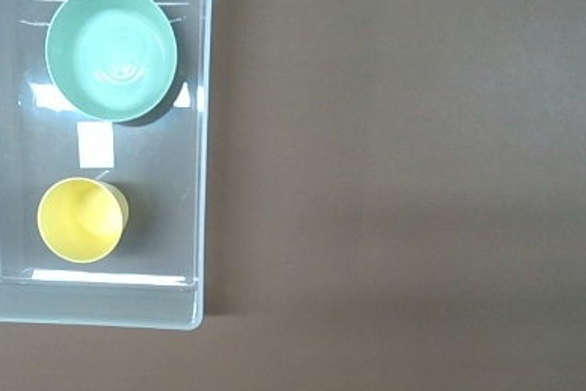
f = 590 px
The cup near <80, 216> has a width of 0.085 meters.
As far as I can tell, the cup near <80, 216> is 0.560 meters from the camera.
